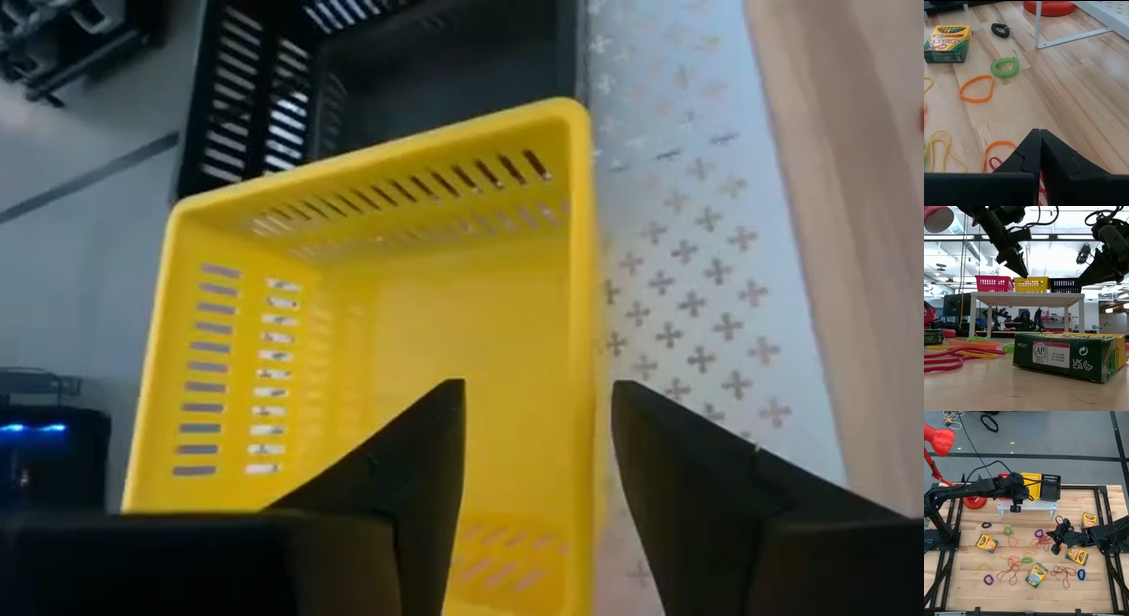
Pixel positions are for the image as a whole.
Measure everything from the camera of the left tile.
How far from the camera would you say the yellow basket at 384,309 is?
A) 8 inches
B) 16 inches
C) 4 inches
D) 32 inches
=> A
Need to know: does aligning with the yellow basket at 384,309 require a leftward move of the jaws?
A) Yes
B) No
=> A
